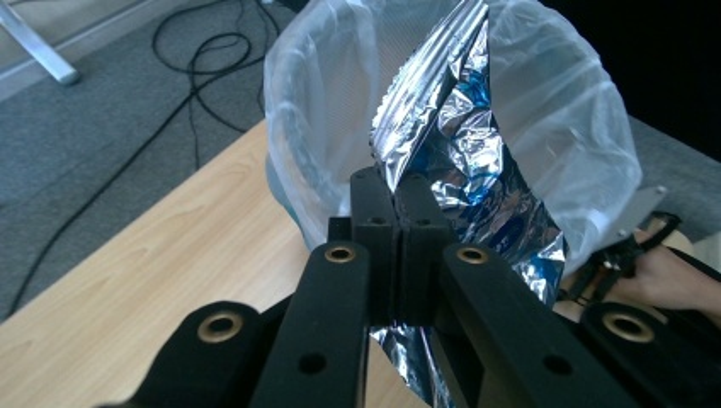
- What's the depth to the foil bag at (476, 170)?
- 128 mm
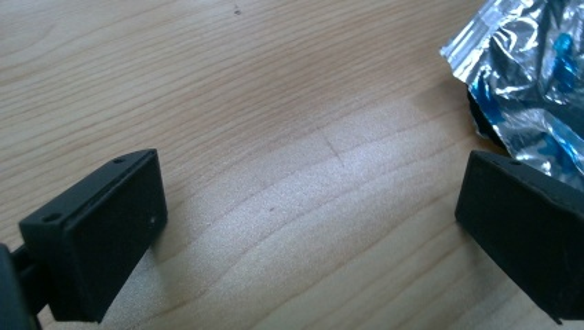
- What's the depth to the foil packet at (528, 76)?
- 106 mm
